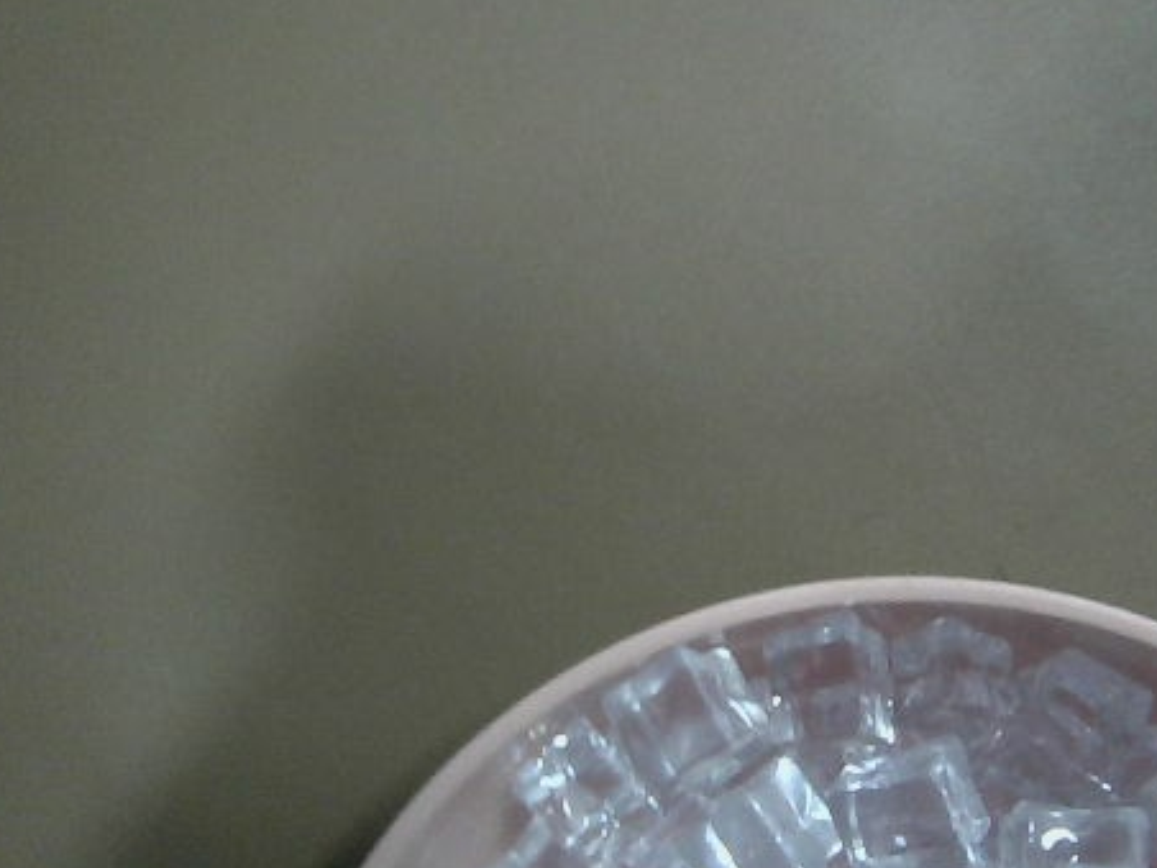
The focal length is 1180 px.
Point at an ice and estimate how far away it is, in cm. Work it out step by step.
Pixel: (909, 812)
Opposite edges: (841, 831), (978, 799)
Size in pixels = sqrt((978 - 841)^2 + (831 - 799)^2) = 141 px
Real size ≈ 2.7 cm
Distance from the camera = focal length * real size / size in pixels = 1180 * 2.7 / 141 = 22.6 cm
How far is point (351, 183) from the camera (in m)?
0.268
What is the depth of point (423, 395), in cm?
27.2
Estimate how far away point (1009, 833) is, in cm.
22.3
